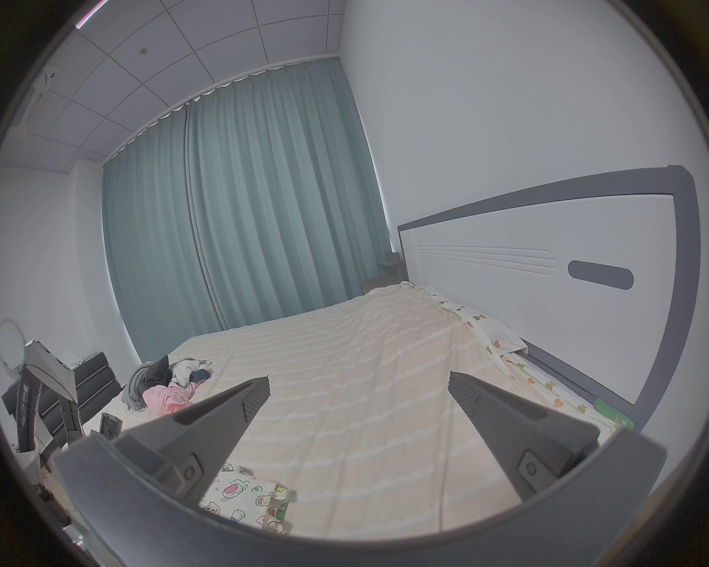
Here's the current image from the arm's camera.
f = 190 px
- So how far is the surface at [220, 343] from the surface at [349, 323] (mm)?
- 932 mm
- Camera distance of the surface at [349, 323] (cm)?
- 96.8 cm
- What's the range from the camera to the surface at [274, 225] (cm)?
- 152.4 cm
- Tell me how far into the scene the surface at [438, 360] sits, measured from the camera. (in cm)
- 45.1 cm
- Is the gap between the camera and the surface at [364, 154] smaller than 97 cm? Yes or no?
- no
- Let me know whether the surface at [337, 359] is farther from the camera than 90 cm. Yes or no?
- no
